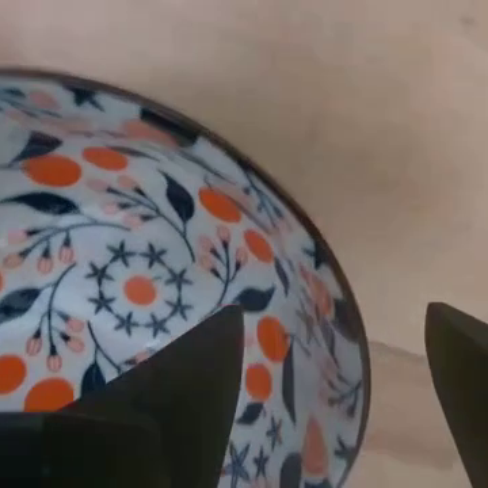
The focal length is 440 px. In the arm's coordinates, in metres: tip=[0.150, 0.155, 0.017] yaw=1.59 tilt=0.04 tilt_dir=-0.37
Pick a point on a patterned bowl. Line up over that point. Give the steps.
Patterned bowl: at (76, 222)
Where the gripper would land: (332, 269)
Offset right in the picture ≈ -0.071 m
Offset up in the picture ≈ 0.020 m
Picture right, in the arm's axes = (cos(yaw), sin(yaw)) = (cos(1.59), sin(1.59)) = (-0.019, 1.000)
Picture up, in the arm's axes = (-sin(yaw), cos(yaw)) = (-1.000, -0.019)
Move = offset right × picture right + offset up × picture up = -0.071 × (-0.019, 1.000) + 0.020 × (-1.000, -0.019) = (-0.019, -0.071) m
New position = tip + move = (0.150, 0.155) + (-0.019, -0.071) = (0.131, 0.084) m
Distance to move = √((-0.019)² + (-0.071)²) = 0.073 m
Lined up already (within 0.02 m)? 0.073 ≥ 0.02, so no
